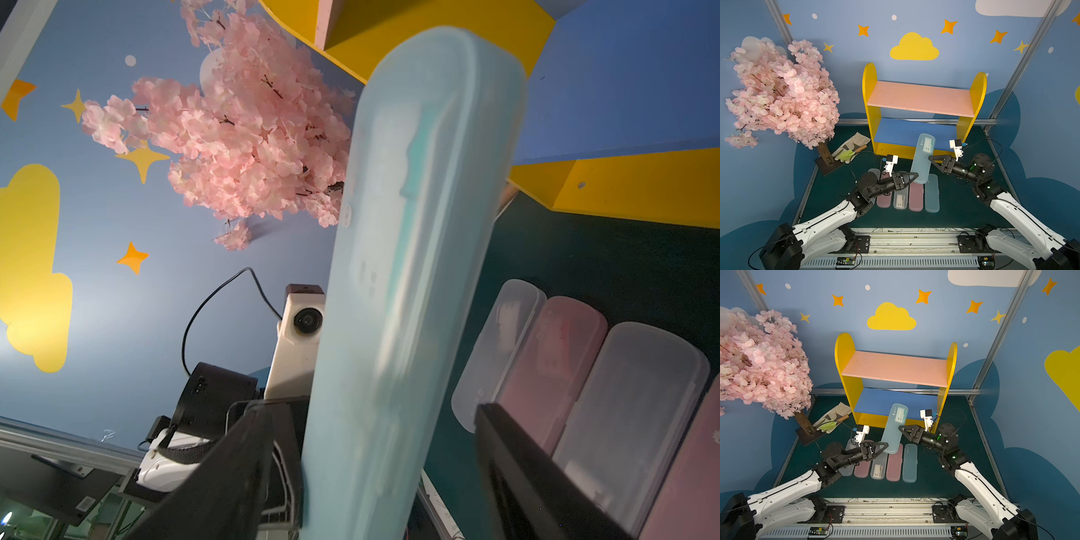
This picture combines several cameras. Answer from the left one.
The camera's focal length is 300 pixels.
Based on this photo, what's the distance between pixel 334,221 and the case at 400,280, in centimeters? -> Around 52.2 centimeters.
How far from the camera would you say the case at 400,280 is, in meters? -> That's 0.084 meters.
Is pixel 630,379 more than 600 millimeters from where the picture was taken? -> no
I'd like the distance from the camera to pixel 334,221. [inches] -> Maybe 23.4 inches.
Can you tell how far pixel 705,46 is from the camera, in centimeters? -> That's 20.6 centimeters.
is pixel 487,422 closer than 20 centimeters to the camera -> yes
